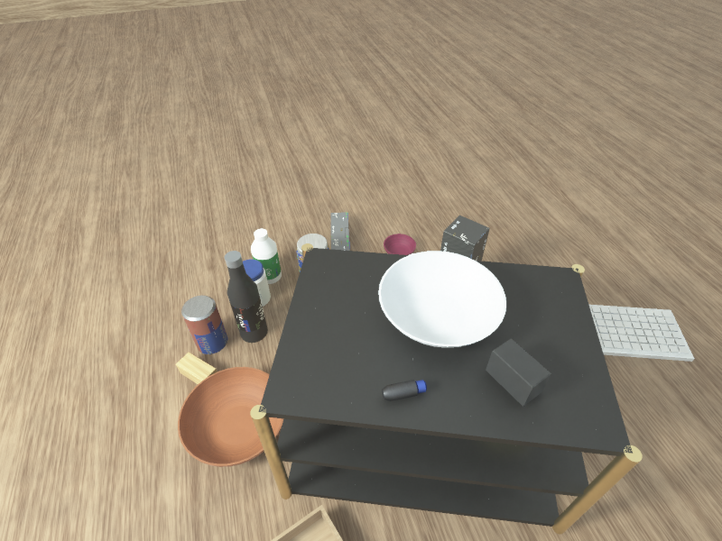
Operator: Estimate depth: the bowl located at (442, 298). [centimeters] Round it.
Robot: 70 cm
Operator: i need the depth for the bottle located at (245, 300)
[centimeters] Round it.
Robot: 90 cm
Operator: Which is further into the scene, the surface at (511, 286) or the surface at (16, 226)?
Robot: the surface at (16, 226)
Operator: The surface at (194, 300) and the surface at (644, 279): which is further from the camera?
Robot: the surface at (644, 279)
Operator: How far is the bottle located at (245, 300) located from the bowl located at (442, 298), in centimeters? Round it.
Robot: 40 cm
